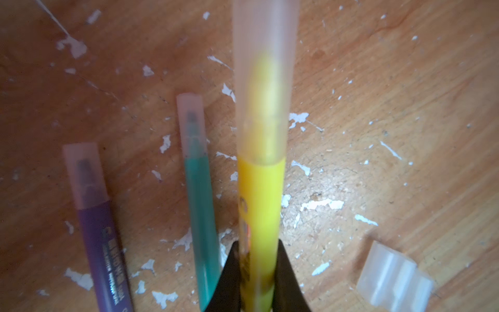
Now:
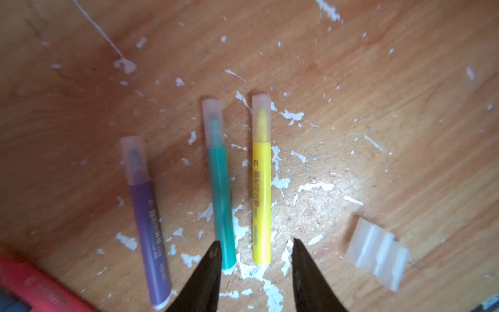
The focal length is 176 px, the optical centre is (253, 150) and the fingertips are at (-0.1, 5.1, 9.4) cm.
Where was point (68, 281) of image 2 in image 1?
out of view
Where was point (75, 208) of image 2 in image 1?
[7, 237]
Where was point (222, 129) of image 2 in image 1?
[203, 133]
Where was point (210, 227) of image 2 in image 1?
[189, 257]
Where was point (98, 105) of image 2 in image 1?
[35, 100]
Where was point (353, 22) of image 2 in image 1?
[369, 0]
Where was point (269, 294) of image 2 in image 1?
out of view
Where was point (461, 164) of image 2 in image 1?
[490, 175]
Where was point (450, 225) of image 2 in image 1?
[475, 247]
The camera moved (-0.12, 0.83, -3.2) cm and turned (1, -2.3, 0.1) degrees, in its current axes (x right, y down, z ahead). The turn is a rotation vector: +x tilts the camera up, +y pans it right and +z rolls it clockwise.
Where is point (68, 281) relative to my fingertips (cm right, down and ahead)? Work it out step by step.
In image 1: out of view, so can't triangulate
Depth ≈ 15.2 cm
Right of the camera ≈ -16.1 cm
Down from the camera ≈ 10.7 cm
From the fingertips = (right, down, depth) - fingertips = (-16.1, 10.7, 15.2) - (-0.1, 5.1, 9.4) = (-16.0, 5.6, 5.8) cm
Between the fingers? no
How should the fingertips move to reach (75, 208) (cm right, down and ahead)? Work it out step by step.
In image 1: (7, 237)
Lens distortion: small
Corrected for the turn = (7, 237) rotated by (-1, 2.3, -0.1) degrees = (25, 237)
Parallax in x = 25 - 75 = -50 px
Pixels from centre = 25 - 253 = -228 px
Depth = (focal length · move right - pixels from centre · move ahead) / parallax = (176 · (-0.12) - (-228) · (-3.2)) / (-50) = (-21.12 - 729.6) / (-50) = -750.72 / (-50) = 15.0 cm
Right of the camera ≈ -15.3 cm
Down from the camera ≈ 4.7 cm
From the fingertips = (right, down, depth) - fingertips = (-15.3, 4.7, 15.0) - (-0.1, 5.1, 9.4) = (-15.2, -0.4, 5.6) cm
Between the fingers? no
